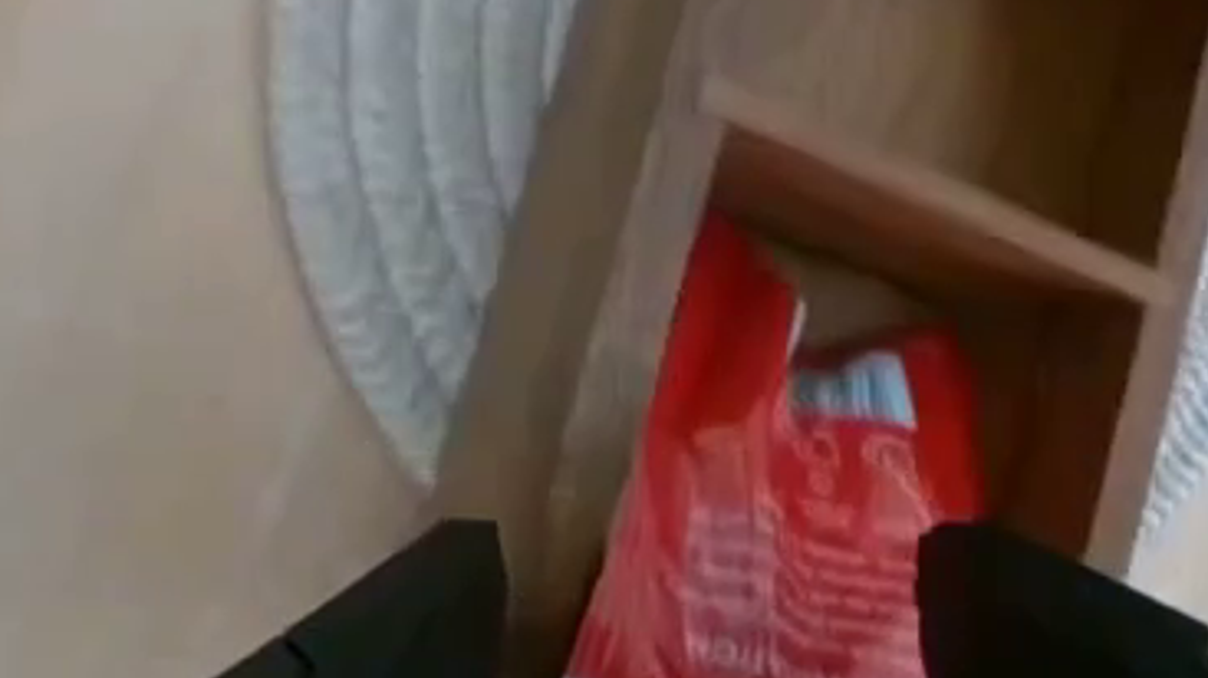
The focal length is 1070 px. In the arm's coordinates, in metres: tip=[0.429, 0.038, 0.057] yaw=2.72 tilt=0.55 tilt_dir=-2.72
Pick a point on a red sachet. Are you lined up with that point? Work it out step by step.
Red sachet: pixel (785, 554)
Going straight down, the gripper lands at: (667, 530)
Gap right in the image ≈ 0.016 m
Gap up in the image ≈ -0.004 m
Image right, in the arm's axes = (cos(yaw), sin(yaw)) = (cos(2.72), sin(2.72)) = (-0.912, 0.409)
Image up, in the arm's axes = (-sin(yaw), cos(yaw)) = (-0.409, -0.912)
Move = gap right × image right + gap up × image up = 0.016 × (-0.912, 0.409) + (-0.004) × (-0.409, -0.912) = (-0.013, 0.010) m
Goal = tip + move = (0.429, 0.038) + (-0.013, 0.010) = (0.416, 0.048) m
Length of the move = √((-0.013)² + 0.010²) = 0.016 m
Lined up (within 0.02 m)? 0.016 < 0.02, so yes
